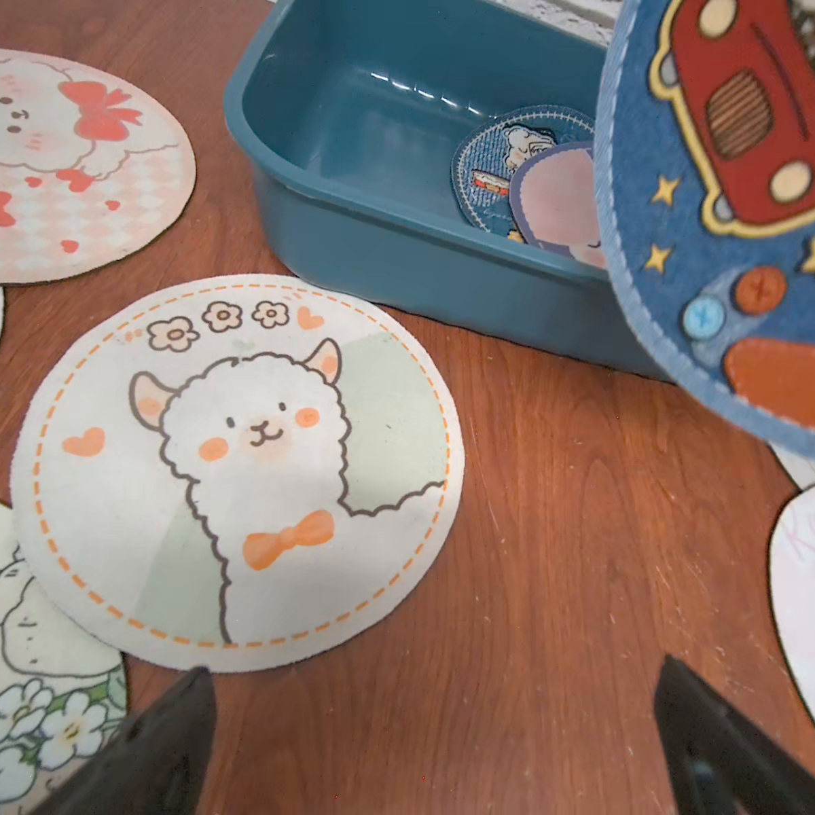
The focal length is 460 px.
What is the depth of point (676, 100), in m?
0.162
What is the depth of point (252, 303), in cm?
22.9
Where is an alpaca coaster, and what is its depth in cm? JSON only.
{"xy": [239, 465], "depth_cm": 19.0}
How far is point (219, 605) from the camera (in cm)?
16.4
